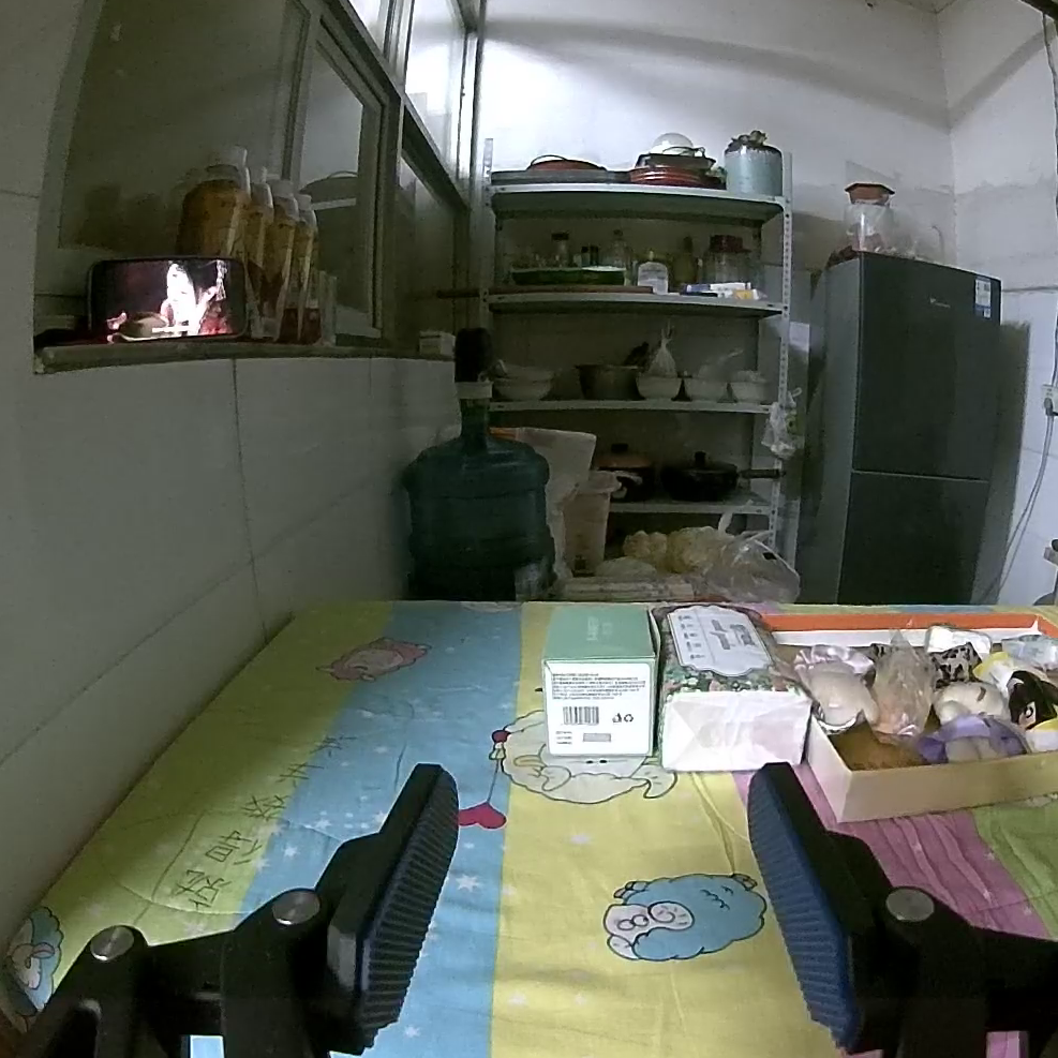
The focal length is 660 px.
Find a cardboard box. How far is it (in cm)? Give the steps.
Location: (599, 649)
Edges: (544, 680), (656, 680)
Size in pixels = 656 - 544 = 112 px
Real size ≈ 6.5 cm
Depth = focal length · real size / size in pixels = 660 · 6.5 / 112 = 38.3 cm
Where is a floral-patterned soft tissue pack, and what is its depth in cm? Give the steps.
Location: (735, 711)
Edges: (661, 688), (803, 688)
Size in pixels = 803 - 661 = 142 px
Real size ≈ 8.1 cm
Depth = focal length · real size / size in pixels = 660 · 8.1 / 142 = 37.6 cm
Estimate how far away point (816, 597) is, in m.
2.304
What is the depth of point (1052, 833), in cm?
29.6
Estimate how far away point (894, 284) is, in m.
1.749
